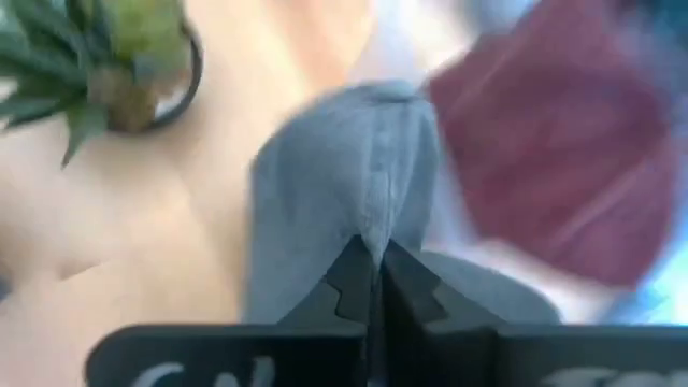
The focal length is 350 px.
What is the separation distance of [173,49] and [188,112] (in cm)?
6.5

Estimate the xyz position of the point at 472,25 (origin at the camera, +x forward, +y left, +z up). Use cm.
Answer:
(42.4, -15.6, 20.3)

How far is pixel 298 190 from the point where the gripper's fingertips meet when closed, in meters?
0.036

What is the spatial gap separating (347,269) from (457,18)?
429 mm

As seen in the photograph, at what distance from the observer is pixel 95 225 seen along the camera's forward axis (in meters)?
0.251

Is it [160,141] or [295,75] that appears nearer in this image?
[160,141]

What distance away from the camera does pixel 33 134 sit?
249 mm

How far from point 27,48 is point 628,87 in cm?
30.7

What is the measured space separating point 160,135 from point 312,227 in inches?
8.61

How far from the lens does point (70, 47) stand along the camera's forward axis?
17.4 cm

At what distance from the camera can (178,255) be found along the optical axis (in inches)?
10.45

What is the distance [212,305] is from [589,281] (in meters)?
0.259

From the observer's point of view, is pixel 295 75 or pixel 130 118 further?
pixel 295 75

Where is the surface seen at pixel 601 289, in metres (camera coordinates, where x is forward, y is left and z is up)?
(0.217, -0.162, -0.062)

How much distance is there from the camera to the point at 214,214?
28.1cm

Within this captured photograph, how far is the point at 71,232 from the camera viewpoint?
24.5 centimetres

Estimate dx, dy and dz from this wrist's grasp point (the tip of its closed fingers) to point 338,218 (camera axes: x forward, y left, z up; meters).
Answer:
(0.001, 0.012, 0.010)

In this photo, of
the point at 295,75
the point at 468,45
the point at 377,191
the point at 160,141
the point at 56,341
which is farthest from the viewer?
the point at 468,45

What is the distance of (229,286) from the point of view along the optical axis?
27.3 cm

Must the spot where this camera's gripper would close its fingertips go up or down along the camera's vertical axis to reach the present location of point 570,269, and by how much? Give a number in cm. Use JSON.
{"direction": "down", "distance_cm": 2.9}

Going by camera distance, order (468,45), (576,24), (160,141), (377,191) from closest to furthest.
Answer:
(377,191), (576,24), (160,141), (468,45)

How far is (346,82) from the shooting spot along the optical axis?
34.9 cm

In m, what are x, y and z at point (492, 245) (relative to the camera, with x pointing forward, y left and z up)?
(0.232, -0.099, -0.036)

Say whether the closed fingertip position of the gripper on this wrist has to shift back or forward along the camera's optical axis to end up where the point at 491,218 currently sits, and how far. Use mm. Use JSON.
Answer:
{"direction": "forward", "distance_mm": 115}

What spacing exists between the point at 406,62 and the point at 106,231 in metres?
0.321

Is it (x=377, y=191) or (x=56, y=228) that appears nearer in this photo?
(x=377, y=191)

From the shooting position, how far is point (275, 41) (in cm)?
33.2
